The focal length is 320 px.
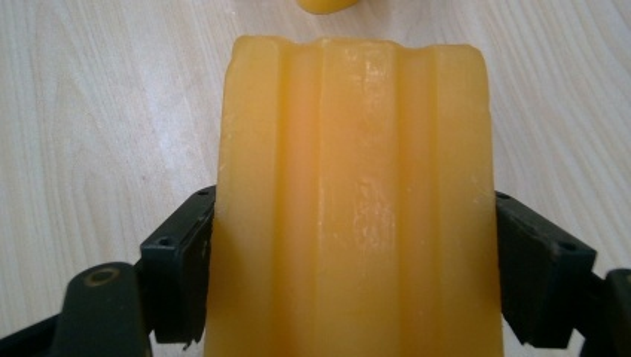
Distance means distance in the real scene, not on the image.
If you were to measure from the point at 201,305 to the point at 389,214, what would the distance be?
4.8 centimetres

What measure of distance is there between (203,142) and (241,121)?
87 millimetres

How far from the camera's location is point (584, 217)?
0.524 ft

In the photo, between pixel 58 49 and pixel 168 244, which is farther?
pixel 58 49

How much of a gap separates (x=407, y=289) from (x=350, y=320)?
0.59 inches

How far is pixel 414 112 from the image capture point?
0.269ft

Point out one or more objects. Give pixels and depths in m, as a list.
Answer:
- cup [356,201]: 0.076 m

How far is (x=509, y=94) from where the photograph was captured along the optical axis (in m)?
0.166

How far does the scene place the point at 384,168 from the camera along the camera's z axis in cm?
7.8

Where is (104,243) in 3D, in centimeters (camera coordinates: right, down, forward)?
(-10.0, 3.1, 15.2)

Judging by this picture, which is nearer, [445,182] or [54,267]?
[445,182]

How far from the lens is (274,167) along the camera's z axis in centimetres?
7.9

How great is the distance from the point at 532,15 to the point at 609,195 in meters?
0.101

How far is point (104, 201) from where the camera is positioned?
0.507 ft

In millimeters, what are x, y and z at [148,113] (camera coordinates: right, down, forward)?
(-83, -32, 160)

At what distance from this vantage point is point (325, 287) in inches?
2.88

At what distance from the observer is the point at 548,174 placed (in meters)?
0.162

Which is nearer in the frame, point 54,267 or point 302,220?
point 302,220
